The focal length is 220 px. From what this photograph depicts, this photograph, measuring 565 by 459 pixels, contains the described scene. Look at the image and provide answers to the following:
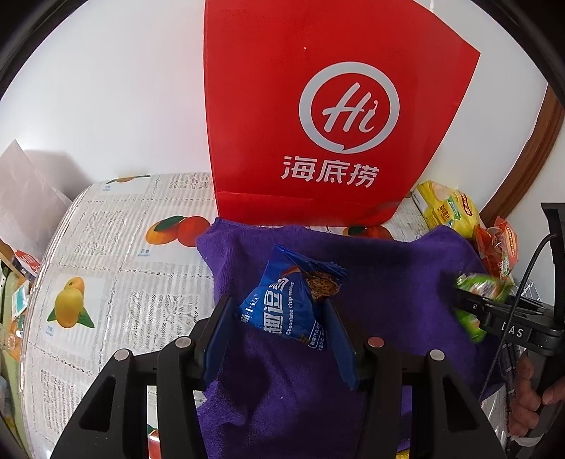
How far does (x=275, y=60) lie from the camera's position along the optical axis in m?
0.105

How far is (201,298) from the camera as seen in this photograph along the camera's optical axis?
0.637 feet

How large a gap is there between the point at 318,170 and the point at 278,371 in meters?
0.181

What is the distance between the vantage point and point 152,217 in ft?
0.813

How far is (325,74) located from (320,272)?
136 mm

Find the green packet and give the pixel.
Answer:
(483,285)

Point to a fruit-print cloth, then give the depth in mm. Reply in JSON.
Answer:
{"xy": [116, 265], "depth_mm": 198}

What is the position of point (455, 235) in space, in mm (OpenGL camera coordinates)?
(259, 15, -240)

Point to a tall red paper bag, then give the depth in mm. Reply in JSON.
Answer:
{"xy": [317, 116], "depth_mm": 144}

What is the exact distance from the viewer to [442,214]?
276 millimetres

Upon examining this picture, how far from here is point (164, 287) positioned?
0.639 feet

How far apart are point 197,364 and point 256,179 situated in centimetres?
17.1

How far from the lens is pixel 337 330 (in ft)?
0.288

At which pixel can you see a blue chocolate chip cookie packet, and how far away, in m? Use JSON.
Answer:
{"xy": [289, 300], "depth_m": 0.113}

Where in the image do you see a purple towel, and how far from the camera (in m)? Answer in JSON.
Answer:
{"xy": [371, 275], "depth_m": 0.221}

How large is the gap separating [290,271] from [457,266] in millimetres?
259

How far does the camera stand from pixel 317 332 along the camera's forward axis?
10.6 cm

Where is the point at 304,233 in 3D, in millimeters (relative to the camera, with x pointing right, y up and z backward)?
(26, 11, -210)

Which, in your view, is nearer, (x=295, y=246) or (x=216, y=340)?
(x=216, y=340)

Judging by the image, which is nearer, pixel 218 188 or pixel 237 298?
pixel 237 298

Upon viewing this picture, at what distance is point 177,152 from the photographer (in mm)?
276

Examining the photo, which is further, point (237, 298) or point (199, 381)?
point (237, 298)
